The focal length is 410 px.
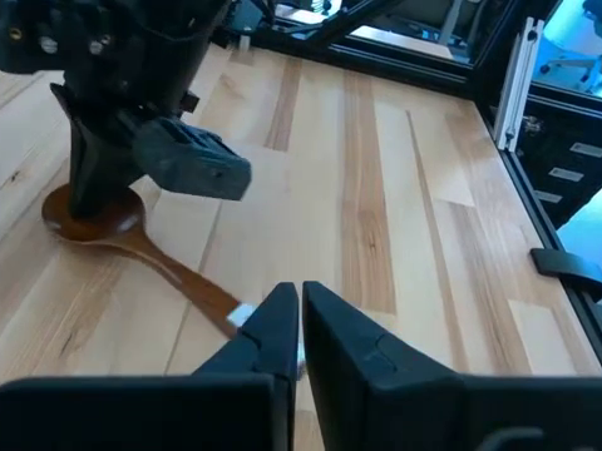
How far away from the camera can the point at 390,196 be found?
1.189 ft

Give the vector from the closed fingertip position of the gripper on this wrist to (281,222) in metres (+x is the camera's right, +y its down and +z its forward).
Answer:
(-0.015, -0.022, 0.196)

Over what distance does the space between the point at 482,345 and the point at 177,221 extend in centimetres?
22.0

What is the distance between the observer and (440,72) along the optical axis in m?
0.552

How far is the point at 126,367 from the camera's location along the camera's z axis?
0.664 ft

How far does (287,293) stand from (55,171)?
26.6cm

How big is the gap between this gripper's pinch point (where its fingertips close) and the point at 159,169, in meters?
0.102

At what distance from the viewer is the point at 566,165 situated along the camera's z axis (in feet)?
1.964

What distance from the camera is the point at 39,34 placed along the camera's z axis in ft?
0.526

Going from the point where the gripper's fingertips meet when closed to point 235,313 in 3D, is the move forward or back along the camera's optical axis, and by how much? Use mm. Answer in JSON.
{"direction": "forward", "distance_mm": 125}

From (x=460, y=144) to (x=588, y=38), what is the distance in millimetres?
3792

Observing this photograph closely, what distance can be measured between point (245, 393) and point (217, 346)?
0.661ft

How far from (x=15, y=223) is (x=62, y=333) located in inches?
3.56

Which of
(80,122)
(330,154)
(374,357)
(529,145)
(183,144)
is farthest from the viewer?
(529,145)

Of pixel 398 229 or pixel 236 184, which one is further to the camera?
pixel 398 229

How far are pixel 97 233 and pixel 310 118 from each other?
0.253 m

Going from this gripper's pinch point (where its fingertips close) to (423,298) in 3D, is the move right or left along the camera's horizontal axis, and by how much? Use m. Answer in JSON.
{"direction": "right", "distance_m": 0.084}

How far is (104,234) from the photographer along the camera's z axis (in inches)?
9.82

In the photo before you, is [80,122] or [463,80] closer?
[80,122]

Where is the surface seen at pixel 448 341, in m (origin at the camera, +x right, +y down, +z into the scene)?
(0.094, 0.074, 0.268)

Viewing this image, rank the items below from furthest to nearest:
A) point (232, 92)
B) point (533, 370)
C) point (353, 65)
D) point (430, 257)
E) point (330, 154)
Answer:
1. point (353, 65)
2. point (232, 92)
3. point (330, 154)
4. point (430, 257)
5. point (533, 370)

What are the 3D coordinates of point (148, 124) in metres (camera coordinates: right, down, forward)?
(-0.071, -0.047, 0.184)

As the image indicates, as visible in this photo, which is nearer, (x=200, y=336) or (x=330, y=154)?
(x=200, y=336)

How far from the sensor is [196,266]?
25.8cm

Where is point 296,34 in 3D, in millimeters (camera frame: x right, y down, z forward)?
(-7, -242, 517)

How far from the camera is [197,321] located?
0.758 feet

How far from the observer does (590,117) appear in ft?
1.832
